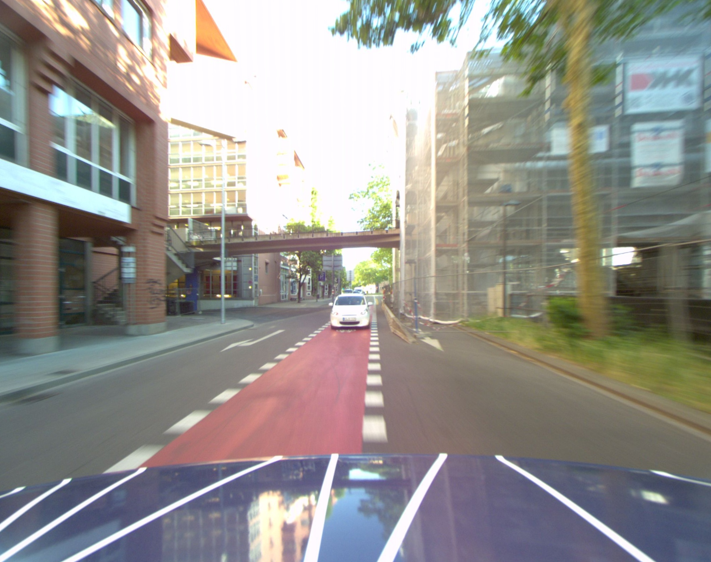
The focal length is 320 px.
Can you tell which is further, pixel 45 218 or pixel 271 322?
pixel 271 322

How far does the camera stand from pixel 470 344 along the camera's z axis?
966cm

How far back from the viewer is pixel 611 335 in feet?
21.4

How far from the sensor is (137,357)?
7.87 m

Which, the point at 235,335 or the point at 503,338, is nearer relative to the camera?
the point at 503,338

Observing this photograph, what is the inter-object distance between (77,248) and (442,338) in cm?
1523

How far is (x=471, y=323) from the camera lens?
41.9 feet

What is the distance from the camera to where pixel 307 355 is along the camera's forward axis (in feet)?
28.0

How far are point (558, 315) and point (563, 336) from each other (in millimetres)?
1882

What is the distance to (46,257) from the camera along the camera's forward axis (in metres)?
7.38

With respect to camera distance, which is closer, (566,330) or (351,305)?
(566,330)

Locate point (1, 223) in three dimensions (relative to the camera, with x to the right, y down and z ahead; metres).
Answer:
(-10.11, -1.65, 8.53)

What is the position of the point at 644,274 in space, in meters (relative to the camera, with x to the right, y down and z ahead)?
(16.33, -0.33, 19.44)

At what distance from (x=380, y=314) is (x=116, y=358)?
16.5 m

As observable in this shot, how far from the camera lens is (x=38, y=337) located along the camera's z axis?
7119 mm

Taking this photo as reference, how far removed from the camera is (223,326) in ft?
47.2

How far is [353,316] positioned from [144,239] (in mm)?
8360

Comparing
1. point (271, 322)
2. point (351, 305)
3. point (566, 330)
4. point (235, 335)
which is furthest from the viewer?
point (271, 322)

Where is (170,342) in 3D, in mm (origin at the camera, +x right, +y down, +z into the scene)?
(-6175, 2027, 10125)

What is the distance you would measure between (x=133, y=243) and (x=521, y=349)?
12.2m

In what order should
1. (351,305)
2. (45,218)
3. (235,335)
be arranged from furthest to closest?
(351,305) > (235,335) > (45,218)

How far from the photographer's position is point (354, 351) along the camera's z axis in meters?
8.85

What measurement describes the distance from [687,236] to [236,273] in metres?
35.6
